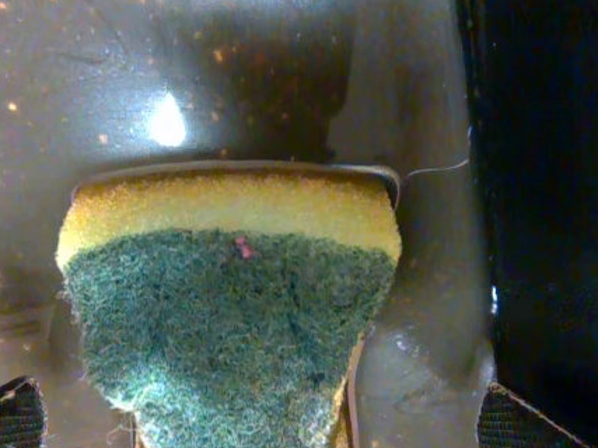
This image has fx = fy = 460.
> how much up/down does the arm need to go, in the gripper frame, to face the sponge straight on
Tell me briefly.
About 29 millimeters up.
> Work out how far the sponge is from the camera's viewpoint. Tell me briefly.
Approximately 76 millimeters.
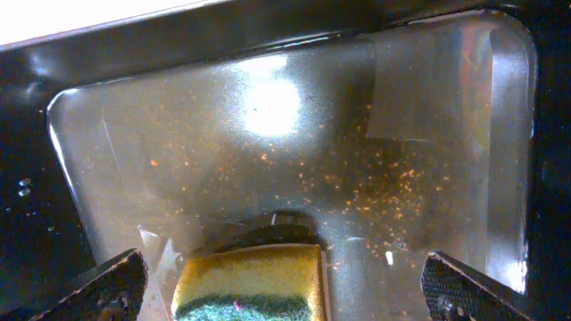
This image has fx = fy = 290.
> how much up/down does the arm need to go, in the gripper frame, to face the sponge at pixel (250, 284) straight on
Tell me briefly.
About 10 millimeters down.
> Work out how far the sponge at pixel (250, 284) is from the camera's viewpoint. Tell me briefly.
Approximately 99 millimeters.
